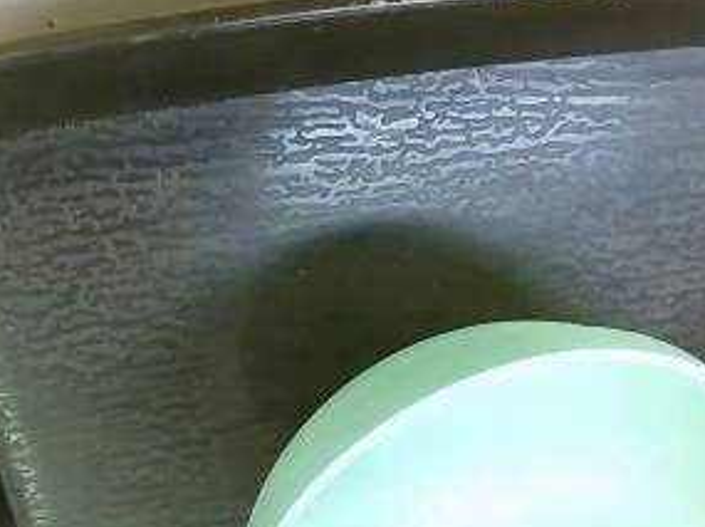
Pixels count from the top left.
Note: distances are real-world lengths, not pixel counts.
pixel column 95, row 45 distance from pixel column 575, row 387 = 4 inches
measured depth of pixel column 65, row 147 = 6 inches
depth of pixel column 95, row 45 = 5 inches
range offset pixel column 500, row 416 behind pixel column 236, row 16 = 1 inch
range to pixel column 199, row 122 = 6 inches
